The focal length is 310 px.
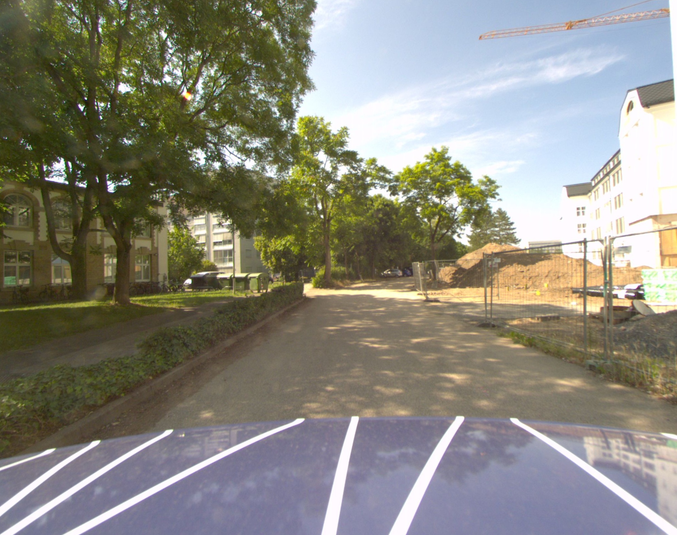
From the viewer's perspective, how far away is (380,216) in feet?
117

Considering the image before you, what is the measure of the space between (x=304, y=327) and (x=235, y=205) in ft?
13.3

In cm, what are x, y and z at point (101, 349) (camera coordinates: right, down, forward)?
(-497, 172, 691)

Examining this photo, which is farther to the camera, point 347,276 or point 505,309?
point 347,276

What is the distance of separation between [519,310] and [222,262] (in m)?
52.0

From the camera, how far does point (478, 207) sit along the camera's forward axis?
73.9 ft

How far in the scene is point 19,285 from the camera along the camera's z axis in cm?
2009

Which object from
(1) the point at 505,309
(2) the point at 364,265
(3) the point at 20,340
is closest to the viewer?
(3) the point at 20,340

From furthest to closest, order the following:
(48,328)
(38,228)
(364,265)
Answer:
(364,265), (38,228), (48,328)

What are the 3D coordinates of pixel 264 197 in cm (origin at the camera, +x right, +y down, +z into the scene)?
(-264, -257, 1149)

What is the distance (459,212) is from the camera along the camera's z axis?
25.9m

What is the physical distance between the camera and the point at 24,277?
2123 cm

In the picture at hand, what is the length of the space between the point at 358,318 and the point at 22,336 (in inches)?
358

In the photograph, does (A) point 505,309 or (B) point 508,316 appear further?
(A) point 505,309

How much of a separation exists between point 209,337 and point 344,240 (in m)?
26.1

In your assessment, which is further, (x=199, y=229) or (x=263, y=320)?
(x=199, y=229)

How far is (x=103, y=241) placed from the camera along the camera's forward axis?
2367 cm

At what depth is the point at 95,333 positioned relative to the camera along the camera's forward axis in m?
8.69

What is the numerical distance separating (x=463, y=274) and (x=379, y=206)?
1337 centimetres

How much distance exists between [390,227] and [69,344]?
31.6m

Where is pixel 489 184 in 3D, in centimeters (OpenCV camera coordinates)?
(1219, -668, 2415)

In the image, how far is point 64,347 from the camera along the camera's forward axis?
7.25 metres

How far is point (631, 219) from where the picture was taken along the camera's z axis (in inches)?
1339
